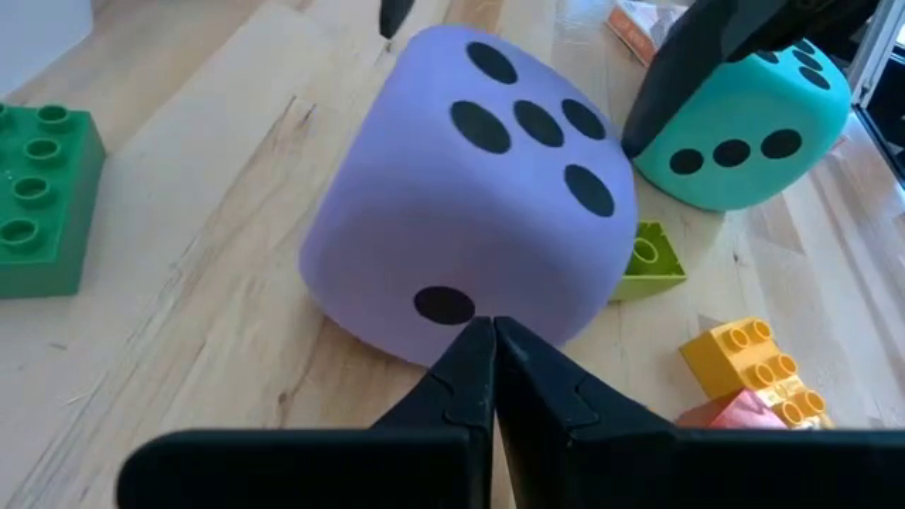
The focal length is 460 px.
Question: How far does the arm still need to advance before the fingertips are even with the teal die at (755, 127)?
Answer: 136 mm

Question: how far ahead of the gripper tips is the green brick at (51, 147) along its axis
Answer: 53 mm

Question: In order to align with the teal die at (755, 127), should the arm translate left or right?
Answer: right

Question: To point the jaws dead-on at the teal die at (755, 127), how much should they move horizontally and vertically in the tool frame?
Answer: right: 137 mm, up: 40 mm

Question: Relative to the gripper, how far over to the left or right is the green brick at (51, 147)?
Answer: left: 141 mm

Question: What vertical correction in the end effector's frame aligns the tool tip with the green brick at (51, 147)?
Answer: up: 39 mm

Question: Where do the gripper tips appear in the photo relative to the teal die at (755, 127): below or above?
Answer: below

